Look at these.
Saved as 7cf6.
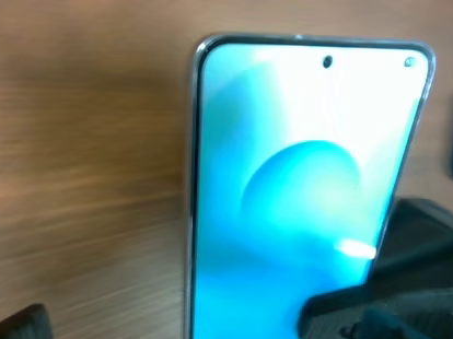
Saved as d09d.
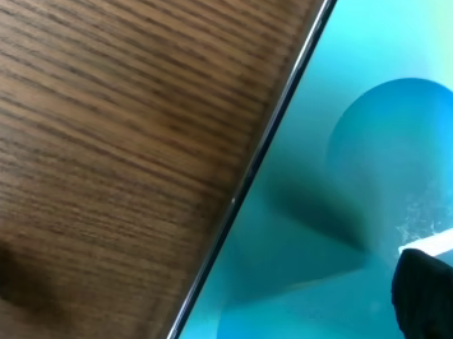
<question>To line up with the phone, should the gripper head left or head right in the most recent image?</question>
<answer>right</answer>
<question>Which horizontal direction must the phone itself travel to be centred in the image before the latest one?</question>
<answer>left</answer>
